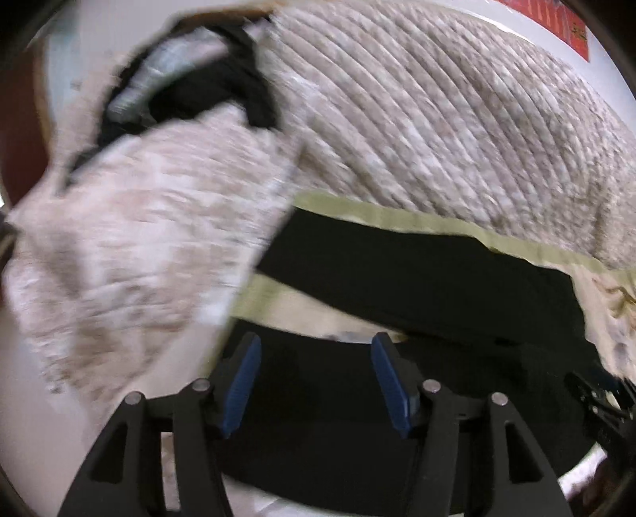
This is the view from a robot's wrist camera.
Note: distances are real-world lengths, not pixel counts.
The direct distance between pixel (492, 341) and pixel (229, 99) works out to 21 inches.
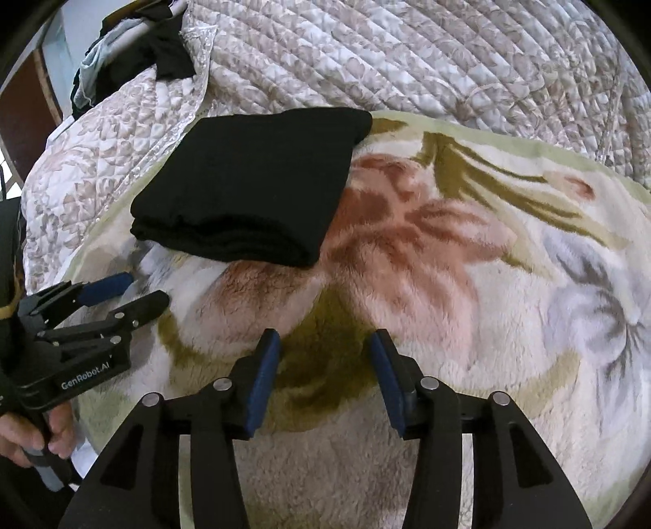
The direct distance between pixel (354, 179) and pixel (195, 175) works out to 6 inches.
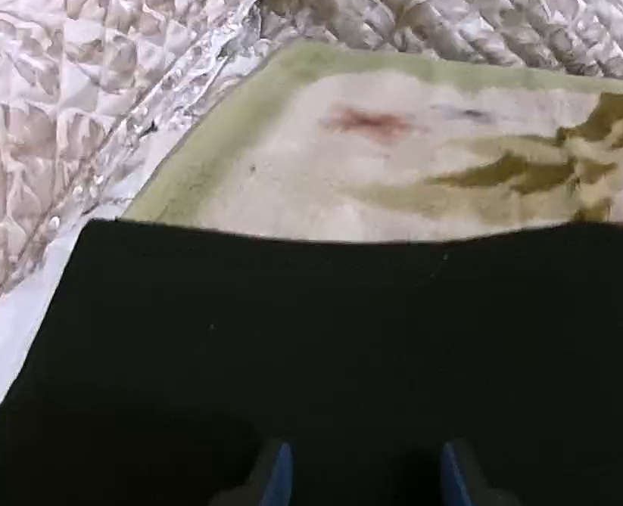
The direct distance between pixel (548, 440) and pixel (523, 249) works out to 3 inches.
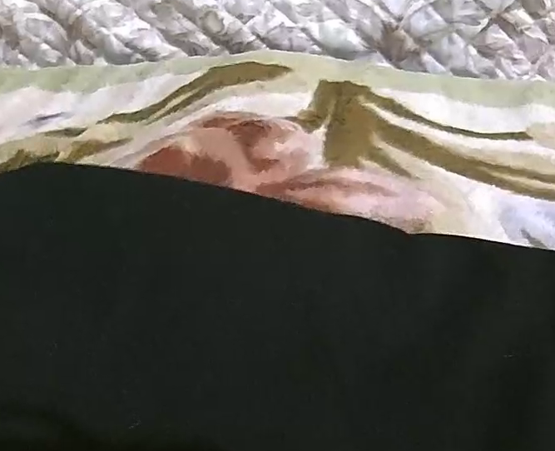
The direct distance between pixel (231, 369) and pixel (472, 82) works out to 15 inches.
